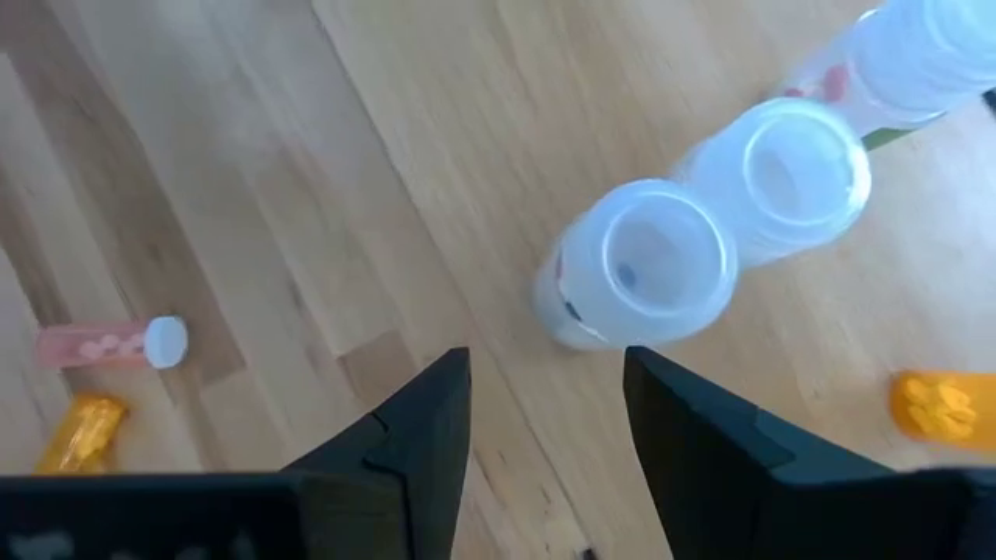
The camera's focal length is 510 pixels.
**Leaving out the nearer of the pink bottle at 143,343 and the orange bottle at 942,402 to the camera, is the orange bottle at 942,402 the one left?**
No.

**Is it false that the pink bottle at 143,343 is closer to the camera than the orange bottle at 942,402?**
Yes.

